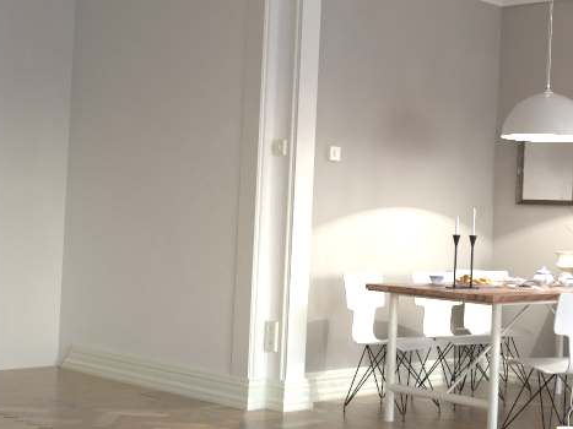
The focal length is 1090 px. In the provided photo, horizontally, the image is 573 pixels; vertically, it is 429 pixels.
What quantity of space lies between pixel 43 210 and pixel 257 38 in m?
2.19

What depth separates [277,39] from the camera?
6248 millimetres

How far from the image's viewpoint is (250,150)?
6.22m

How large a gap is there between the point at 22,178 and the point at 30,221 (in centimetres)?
29

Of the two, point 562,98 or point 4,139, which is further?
point 4,139

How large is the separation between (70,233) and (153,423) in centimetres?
226

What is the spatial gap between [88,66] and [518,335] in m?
3.39

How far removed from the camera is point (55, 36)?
7527 millimetres

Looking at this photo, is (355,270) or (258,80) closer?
(258,80)

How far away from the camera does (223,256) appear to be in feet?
20.9

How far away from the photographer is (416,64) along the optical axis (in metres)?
7.10

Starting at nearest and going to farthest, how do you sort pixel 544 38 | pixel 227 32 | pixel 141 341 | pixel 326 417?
1. pixel 326 417
2. pixel 227 32
3. pixel 141 341
4. pixel 544 38

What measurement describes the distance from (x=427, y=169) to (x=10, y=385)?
9.73ft

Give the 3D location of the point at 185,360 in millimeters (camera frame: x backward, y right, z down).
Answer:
(-6603, -600, 879)

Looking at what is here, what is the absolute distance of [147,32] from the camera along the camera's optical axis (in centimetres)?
700

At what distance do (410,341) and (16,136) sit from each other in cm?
304

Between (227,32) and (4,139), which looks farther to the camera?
(4,139)

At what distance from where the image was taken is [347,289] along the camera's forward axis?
6.22 m

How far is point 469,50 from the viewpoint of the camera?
24.6 ft

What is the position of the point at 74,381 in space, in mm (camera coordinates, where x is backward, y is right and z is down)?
(-6945, -1325, 1049)

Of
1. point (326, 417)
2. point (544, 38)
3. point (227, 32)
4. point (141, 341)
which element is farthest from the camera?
point (544, 38)

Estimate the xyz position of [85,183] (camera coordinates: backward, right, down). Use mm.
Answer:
(-7453, -1354, -213)

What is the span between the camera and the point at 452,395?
564cm
